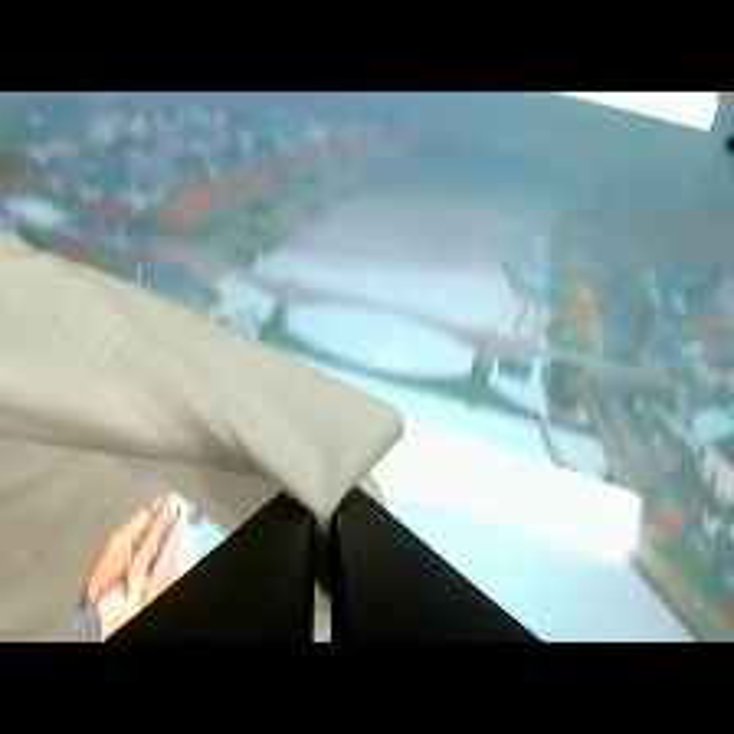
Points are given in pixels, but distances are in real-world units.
[INFO] dist the spot at (499,388) to the spot at (506,165): 218 mm
[INFO] the spot at (499,388) depth from viewpoint: 573 mm
[INFO] 3D dist the spot at (368,345) to the spot at (447,194): 164 mm
